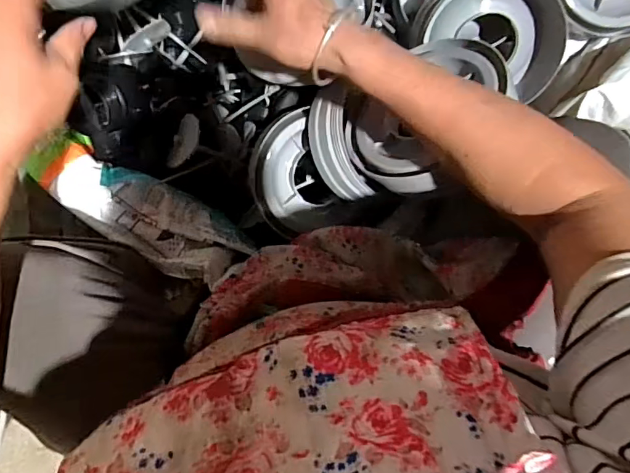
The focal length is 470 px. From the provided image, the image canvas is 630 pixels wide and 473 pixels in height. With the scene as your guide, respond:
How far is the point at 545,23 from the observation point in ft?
1.72

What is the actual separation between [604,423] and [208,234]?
1.410 feet

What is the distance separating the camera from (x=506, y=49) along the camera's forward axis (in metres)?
0.54

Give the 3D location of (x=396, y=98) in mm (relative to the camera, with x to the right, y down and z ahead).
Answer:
(58, -101, 334)

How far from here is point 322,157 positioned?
496mm

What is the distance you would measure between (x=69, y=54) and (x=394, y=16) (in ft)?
1.38

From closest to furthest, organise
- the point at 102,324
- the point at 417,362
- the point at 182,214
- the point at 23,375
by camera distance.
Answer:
the point at 417,362, the point at 23,375, the point at 102,324, the point at 182,214

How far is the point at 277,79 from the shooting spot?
492mm

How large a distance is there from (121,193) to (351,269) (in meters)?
0.26

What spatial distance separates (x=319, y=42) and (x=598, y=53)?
44.5cm

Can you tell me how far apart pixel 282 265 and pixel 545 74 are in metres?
0.36

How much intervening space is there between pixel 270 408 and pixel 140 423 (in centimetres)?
7.4

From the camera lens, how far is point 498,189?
12.78 inches

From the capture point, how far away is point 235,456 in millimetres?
249

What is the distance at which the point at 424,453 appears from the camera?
20.4 cm

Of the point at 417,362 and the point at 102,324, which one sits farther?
the point at 102,324

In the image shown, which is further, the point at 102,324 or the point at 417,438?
the point at 102,324

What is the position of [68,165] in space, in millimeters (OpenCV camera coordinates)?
(-280, -82, 516)

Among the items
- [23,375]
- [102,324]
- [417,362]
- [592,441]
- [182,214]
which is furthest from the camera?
[182,214]

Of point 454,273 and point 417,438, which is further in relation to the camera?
point 454,273

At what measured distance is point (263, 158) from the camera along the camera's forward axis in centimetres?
51.0

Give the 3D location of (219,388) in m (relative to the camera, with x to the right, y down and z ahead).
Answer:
(-0.054, 0.082, 0.276)

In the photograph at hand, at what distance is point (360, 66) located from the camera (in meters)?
0.33
